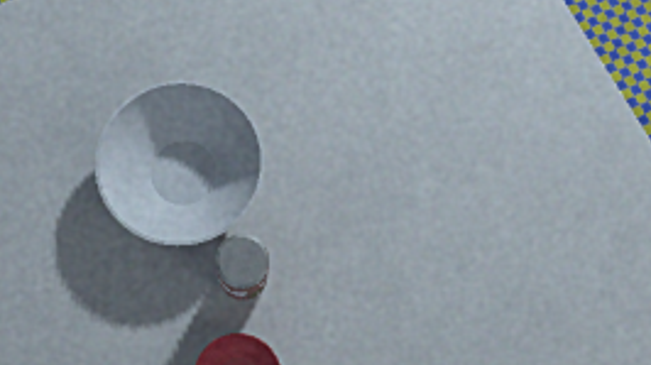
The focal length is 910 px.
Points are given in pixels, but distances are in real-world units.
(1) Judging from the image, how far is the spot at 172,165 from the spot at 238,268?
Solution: 0.202 m
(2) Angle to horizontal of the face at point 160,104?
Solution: 51 deg
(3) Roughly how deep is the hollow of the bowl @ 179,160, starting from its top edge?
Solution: 0.058 m
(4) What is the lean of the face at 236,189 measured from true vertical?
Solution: 42 deg
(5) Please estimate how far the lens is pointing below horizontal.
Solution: 77 deg
